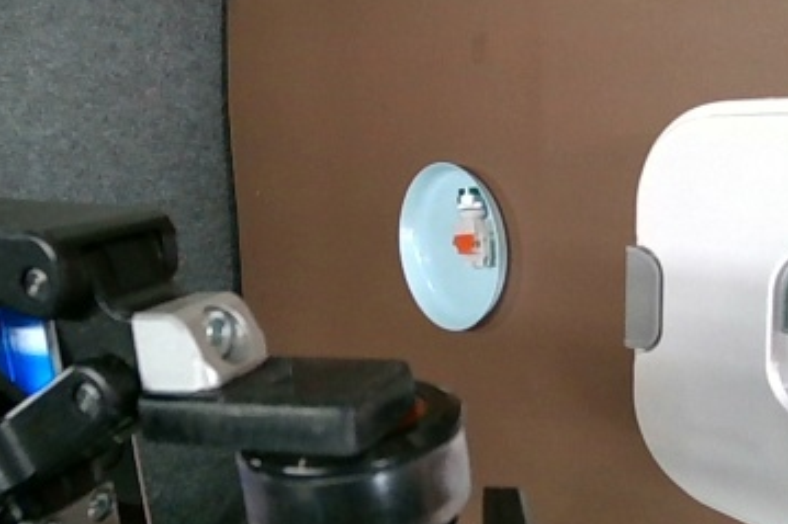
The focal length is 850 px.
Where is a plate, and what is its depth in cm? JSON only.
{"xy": [455, 251], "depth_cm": 93.0}
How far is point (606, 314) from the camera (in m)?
0.77
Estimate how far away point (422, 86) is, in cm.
97.9
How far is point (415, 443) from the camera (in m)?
0.12
